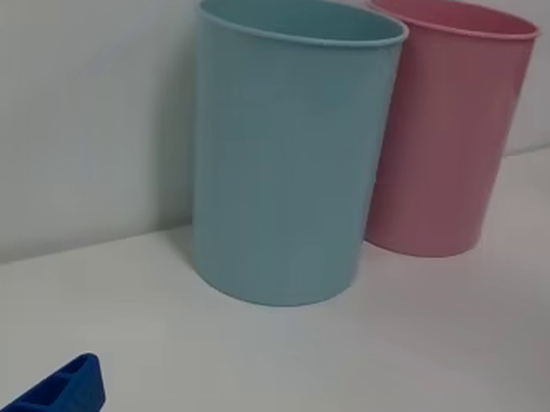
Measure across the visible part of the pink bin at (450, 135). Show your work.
Actual size ≈ 25.7 cm
Edges: (451, 255), (453, 1)
Apparent size = √((453 - 451)² + (255 - 1)²) = 254 px
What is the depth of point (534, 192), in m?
0.790
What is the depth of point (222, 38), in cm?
44.1
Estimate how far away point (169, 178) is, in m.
0.590
